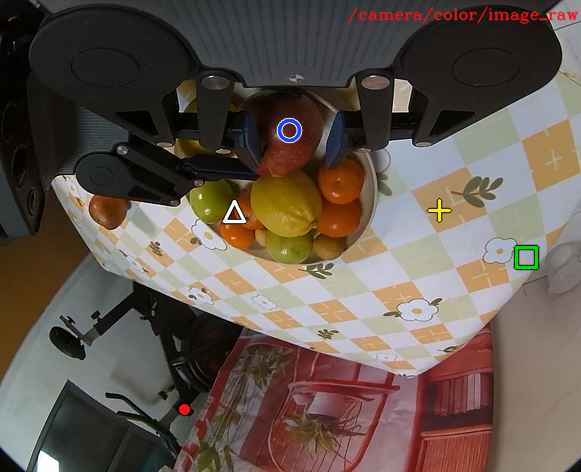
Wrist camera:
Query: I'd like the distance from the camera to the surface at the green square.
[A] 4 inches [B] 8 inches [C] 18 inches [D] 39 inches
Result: B
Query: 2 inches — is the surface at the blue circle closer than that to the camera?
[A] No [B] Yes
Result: A
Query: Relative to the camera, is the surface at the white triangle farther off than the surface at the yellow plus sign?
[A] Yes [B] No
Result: A
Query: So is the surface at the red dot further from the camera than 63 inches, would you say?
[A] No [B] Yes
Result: A
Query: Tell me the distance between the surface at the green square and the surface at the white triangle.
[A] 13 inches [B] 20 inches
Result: A
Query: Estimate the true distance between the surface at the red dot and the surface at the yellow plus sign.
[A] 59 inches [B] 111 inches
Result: A
